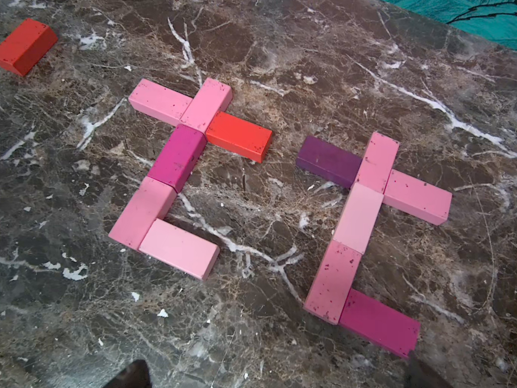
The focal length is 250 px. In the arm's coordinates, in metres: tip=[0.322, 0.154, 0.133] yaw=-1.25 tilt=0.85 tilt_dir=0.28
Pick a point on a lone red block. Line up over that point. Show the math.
Lone red block: at (23, 47)
Spot straight below the gripper: (268, 353)
Offset right in the picture ≈ -0.269 m
Offset up in the picture ≈ 0.279 m
Picture right, in the arm's axes = (cos(yaw), sin(yaw)) = (cos(-1.25), sin(-1.25)) = (0.315, -0.949)
Picture up, in the arm's axes = (-sin(yaw), cos(yaw)) = (0.949, 0.315)
Move = offset right × picture right + offset up × picture up = -0.269 × (0.315, -0.949) + 0.279 × (0.949, 0.315) = (0.180, 0.343) m
Target = tip + move = (0.322, 0.154) + (0.180, 0.343) = (0.502, 0.497) m
Length of the move = √(0.180² + 0.343²) = 0.387 m
Lined up already (within 0.02 m)? 0.387 ≥ 0.02, so no
